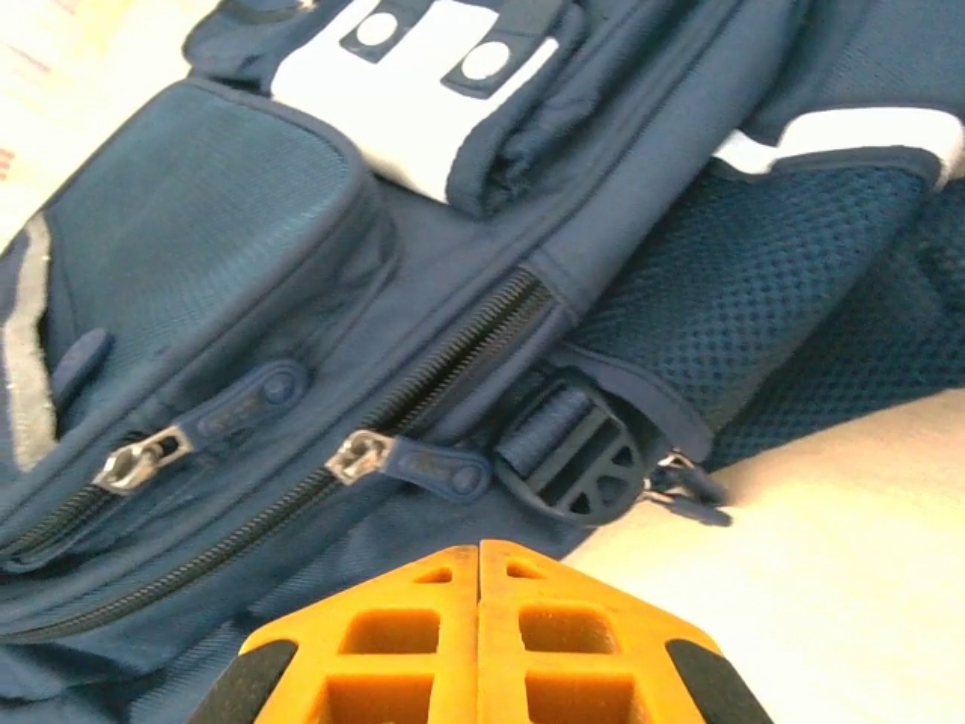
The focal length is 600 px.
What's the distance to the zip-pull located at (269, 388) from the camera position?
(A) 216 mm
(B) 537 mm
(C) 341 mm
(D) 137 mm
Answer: (D)
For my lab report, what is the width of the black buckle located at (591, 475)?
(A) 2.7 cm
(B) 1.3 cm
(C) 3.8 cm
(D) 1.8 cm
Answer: (C)
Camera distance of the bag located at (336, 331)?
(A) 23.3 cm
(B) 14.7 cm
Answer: (B)
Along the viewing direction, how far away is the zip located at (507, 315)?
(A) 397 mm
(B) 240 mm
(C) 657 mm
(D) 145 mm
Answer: (D)
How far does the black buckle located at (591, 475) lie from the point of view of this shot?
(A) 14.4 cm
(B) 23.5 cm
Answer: (A)
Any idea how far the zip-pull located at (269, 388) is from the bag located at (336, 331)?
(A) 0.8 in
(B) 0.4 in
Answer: (A)
